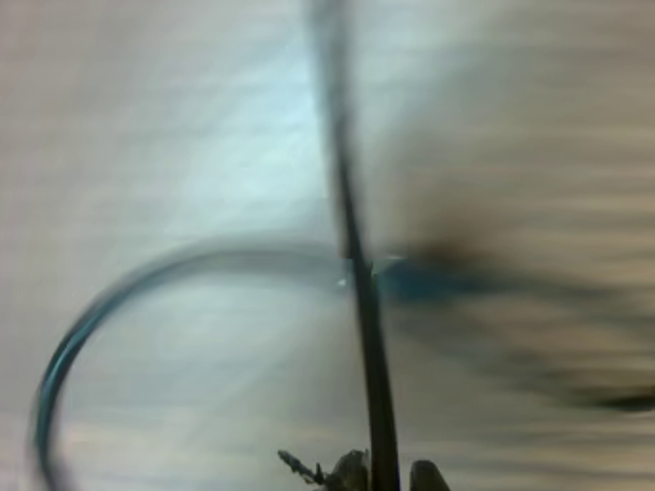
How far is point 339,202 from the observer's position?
0.177 meters

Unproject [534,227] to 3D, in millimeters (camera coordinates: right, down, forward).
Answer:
(60, -5, 172)

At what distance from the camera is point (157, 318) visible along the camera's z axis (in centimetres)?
18.6

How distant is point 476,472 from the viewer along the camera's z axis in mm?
184

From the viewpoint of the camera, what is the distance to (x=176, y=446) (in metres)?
0.191

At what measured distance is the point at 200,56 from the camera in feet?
0.573

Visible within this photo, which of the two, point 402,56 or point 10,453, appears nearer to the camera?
point 402,56

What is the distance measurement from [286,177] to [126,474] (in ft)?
0.339

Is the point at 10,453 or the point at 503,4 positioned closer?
the point at 503,4

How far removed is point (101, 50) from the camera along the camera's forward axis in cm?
17.7

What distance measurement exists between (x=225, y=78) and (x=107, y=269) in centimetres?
6.4

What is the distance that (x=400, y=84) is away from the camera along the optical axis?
171mm

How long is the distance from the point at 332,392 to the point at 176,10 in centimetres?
11.6

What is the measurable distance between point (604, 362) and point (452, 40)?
4.08 inches

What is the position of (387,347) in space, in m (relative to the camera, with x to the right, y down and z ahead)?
(0.018, 0.030, 0.181)

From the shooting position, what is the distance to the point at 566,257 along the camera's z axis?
173mm

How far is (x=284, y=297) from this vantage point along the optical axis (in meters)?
0.182

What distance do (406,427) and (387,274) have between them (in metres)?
0.047

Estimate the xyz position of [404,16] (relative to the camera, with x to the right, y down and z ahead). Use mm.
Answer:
(21, -62, 168)

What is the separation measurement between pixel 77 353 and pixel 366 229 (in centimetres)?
9.3
